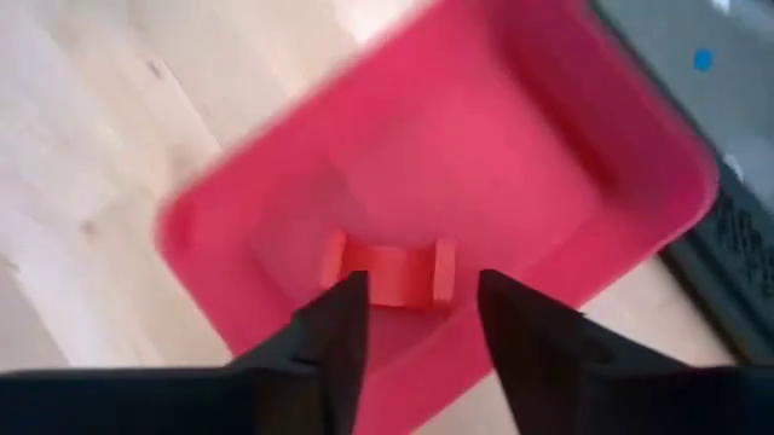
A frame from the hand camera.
Prompt: Tell me the sideways offset of the red block @ (390, 274) relative to the end effector. Answer in mm. A rough figure will do.
Response: Left by 10 mm

Prompt: How much more forward travel do the fingers need to be level with the red block @ (390, 274) in mm? A rough figure will do.
Response: Around 77 mm

